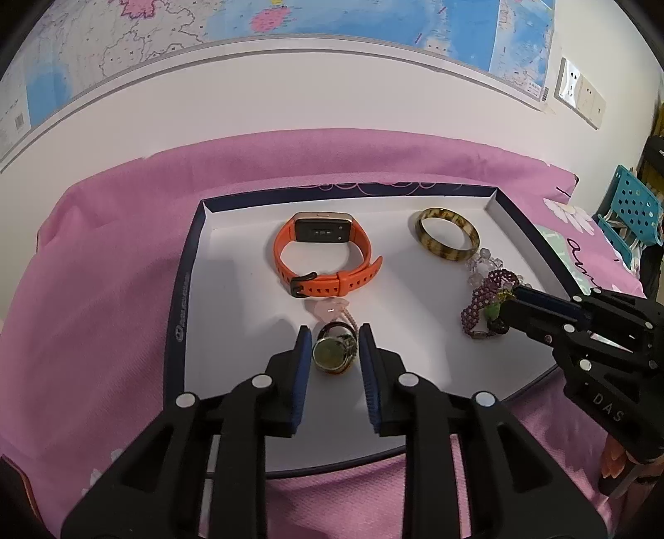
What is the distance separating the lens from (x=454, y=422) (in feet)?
0.211

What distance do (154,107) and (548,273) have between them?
43.9 cm

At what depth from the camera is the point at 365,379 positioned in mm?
90

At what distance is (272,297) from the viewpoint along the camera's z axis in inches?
6.28

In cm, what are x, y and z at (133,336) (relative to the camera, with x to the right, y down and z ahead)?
(-13.5, 4.6, 12.8)

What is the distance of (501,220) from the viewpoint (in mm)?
232

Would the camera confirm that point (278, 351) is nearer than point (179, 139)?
Yes

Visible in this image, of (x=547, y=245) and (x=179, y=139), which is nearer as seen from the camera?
(x=547, y=245)

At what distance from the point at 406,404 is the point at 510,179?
0.417 m

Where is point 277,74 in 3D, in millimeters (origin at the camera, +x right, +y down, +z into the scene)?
(-58, -199, 203)

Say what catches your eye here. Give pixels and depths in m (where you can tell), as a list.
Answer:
- white tray (183,299): 0.128 m
- tortoiseshell bangle (447,241)
- pink charm (330,307): 0.147 m
- green stone (333,355): 0.127 m
- orange watch (324,257): 0.185 m
- blue perforated chair (635,207)

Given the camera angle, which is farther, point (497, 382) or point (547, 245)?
point (547, 245)

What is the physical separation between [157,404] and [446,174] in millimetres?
382

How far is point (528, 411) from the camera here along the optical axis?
0.111 m

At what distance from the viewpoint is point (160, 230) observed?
193mm

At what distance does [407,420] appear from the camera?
2.59 inches

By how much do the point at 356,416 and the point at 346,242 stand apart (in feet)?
0.401

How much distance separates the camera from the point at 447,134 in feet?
0.955
